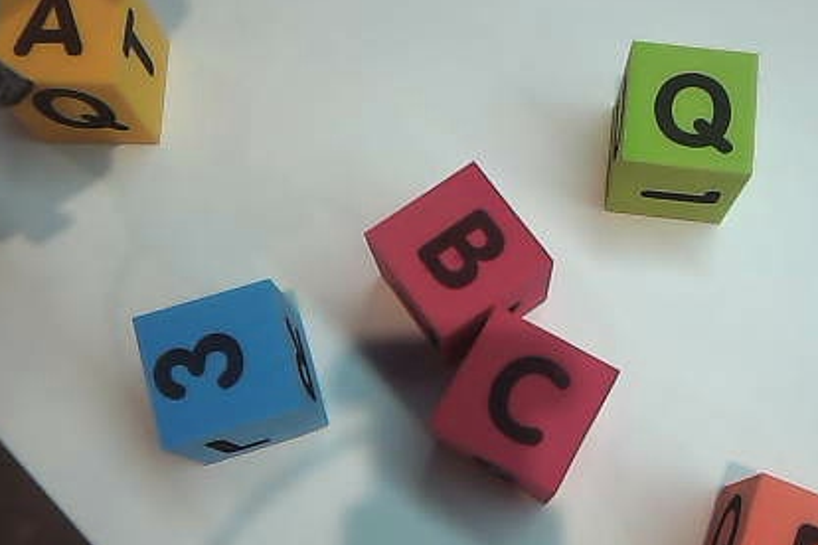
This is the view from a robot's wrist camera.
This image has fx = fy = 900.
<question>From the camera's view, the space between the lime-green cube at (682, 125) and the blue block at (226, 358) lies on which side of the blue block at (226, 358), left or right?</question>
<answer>Right</answer>
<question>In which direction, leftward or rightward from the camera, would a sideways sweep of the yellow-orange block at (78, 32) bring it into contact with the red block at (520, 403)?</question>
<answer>Rightward</answer>
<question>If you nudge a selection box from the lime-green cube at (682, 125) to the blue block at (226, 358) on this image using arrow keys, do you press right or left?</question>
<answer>Left</answer>
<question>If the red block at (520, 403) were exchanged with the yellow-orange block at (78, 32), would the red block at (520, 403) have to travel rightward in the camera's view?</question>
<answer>No</answer>
